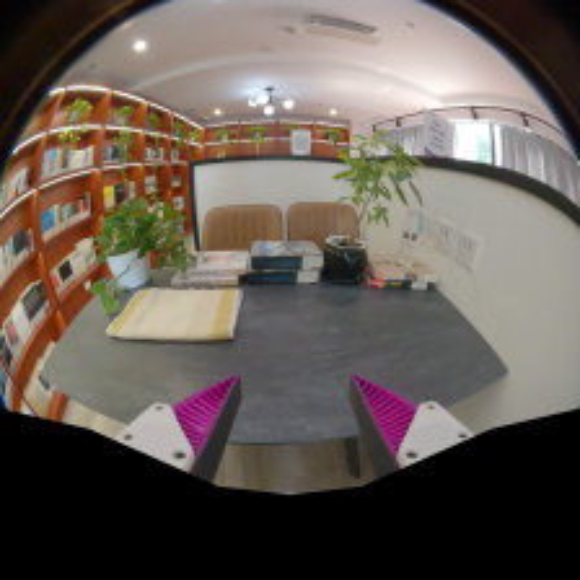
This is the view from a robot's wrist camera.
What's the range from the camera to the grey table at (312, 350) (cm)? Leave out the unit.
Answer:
42.8
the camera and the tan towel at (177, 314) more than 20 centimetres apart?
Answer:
yes
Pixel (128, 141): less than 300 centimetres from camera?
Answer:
yes
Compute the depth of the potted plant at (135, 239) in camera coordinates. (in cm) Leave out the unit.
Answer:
55.1
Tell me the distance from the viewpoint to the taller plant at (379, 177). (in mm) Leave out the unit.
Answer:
572
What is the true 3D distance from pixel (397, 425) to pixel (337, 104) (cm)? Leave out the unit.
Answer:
423.9
